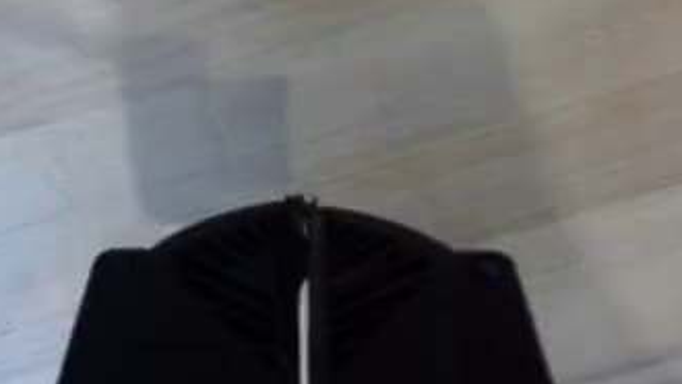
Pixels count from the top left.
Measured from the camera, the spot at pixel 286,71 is 221mm away.
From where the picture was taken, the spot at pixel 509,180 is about 259mm away.
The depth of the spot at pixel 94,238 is 239mm.
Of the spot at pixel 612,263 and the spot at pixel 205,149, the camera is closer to the spot at pixel 205,149.
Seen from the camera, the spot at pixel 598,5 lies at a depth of 229mm.
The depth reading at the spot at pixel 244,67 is 217mm.
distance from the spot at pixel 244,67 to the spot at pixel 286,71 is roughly 12mm
